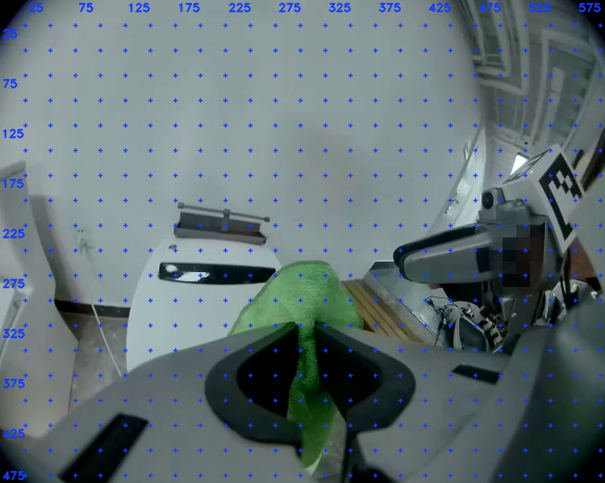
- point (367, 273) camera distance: 1.27 m.
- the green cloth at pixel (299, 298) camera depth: 0.11 m.
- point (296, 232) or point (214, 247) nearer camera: Point (214, 247).
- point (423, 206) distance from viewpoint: 1.17 m.
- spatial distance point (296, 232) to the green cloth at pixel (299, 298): 0.62 m.
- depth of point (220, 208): 0.52 m.
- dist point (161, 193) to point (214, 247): 0.25 m.
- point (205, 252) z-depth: 0.40 m.
